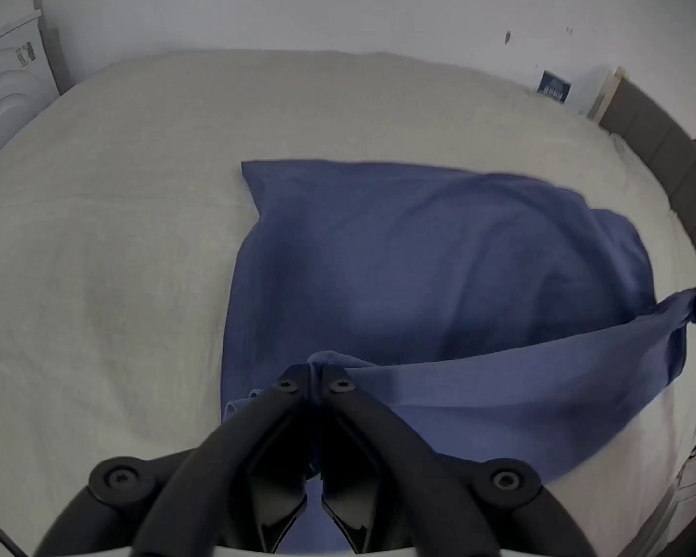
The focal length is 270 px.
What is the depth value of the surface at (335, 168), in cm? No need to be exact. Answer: ~27cm.
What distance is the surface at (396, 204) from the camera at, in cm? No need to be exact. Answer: ~26cm.
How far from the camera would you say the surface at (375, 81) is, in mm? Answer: ~453mm.
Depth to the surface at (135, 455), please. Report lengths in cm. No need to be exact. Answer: ~12cm.
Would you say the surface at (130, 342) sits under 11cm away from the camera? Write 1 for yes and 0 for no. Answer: 0
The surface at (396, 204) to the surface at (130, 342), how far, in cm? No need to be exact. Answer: ~26cm.
